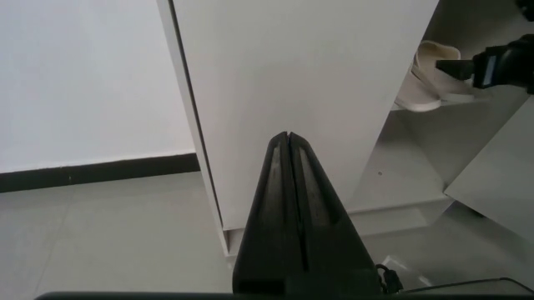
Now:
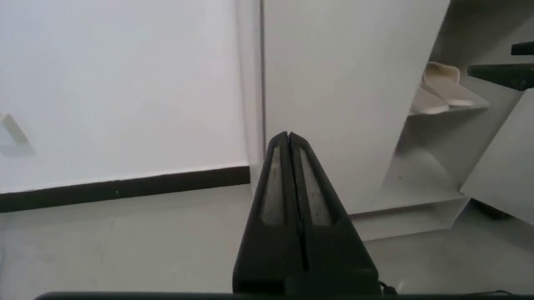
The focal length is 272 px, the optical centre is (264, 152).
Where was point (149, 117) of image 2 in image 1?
[89, 98]
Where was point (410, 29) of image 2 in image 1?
[384, 4]
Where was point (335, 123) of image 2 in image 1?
[287, 126]
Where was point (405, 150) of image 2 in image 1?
[389, 140]
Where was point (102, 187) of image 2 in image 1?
[48, 173]
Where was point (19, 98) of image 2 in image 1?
out of view
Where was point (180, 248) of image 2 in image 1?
[133, 243]
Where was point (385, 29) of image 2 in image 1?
[348, 4]
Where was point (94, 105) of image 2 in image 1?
[17, 83]
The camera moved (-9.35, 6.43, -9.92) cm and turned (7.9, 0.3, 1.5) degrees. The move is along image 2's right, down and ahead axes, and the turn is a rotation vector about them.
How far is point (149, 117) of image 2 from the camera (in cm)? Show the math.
Same point in image 1: (89, 98)
Lens distortion: small
Corrected for the turn = (89, 98) rotated by (-7.9, -0.3, -1.5) degrees = (89, 141)
Parallax in x = 89 - 149 = -60 px
Pixels from centre = 89 - 264 = -175 px
Depth = (focal length * move right - pixels from centre * move ahead) / parallax = (272 * (-9.35) - (-175) * (-9.92)) / (-60) = (-2543.2 - 1736) / (-60) = -4279.2 / (-60) = 71.3 cm
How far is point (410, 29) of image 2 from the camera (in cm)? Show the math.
Same point in image 1: (384, 4)
Lens distortion: small
Corrected for the turn = (384, 4) rotated by (-7.9, -0.3, -1.5) degrees = (372, 47)
Parallax in x = 372 - 410 = -38 px
Pixels from centre = 372 - 264 = 108 px
Depth = (focal length * move right - pixels from centre * move ahead) / parallax = (272 * (-9.35) - 108 * (-9.92)) / (-38) = (-2543.2 - (-1071.36)) / (-38) = -1471.84 / (-38) = 38.7 cm
